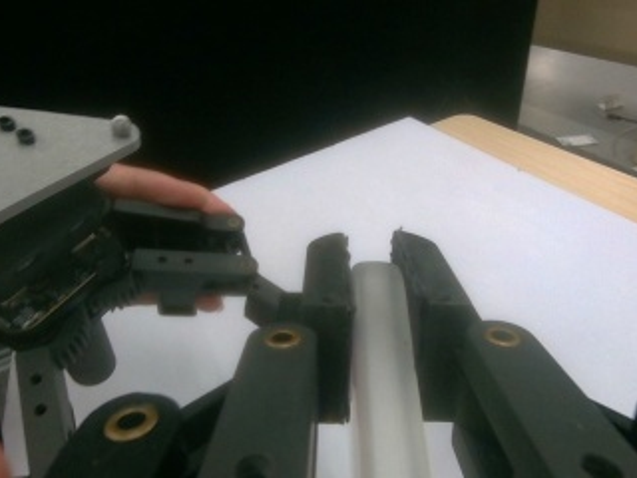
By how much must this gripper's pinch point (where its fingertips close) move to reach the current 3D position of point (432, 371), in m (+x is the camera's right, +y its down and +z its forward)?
(0.009, 0.018, -0.032)

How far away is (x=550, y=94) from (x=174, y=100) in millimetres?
2006

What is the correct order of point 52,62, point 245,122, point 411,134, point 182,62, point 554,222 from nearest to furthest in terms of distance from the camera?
point 554,222 < point 411,134 < point 52,62 < point 182,62 < point 245,122

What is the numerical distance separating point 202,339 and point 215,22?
0.65 metres

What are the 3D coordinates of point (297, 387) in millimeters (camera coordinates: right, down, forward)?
(-3, 21, 62)

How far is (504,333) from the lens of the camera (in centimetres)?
7.3

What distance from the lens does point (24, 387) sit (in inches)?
5.32

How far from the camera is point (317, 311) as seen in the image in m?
0.08

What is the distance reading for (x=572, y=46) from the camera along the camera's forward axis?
1571mm

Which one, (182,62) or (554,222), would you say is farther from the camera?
(182,62)

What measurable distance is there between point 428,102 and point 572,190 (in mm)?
817

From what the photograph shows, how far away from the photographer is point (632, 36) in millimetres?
1381

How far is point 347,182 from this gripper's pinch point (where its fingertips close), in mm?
376

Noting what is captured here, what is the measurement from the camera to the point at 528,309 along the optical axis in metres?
0.30

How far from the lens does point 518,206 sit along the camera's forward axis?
40.2 centimetres

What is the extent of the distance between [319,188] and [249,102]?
460mm

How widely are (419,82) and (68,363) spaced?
113.2 centimetres

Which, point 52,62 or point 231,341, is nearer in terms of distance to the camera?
point 231,341

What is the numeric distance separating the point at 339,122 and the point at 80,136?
36.71 inches

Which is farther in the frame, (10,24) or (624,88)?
(624,88)

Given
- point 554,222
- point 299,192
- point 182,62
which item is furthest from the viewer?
point 182,62

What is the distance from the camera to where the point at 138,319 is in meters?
0.36

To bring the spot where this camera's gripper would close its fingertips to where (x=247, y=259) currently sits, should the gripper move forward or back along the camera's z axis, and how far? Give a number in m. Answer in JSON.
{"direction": "forward", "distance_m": 0.071}

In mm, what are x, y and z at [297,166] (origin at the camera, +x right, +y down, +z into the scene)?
(-25, -89, 530)

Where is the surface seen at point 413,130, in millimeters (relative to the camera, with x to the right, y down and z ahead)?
(123, -141, 561)

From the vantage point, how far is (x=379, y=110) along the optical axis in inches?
42.52

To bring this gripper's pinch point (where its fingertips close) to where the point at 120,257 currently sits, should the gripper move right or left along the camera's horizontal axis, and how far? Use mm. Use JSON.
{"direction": "left", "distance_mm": 86}
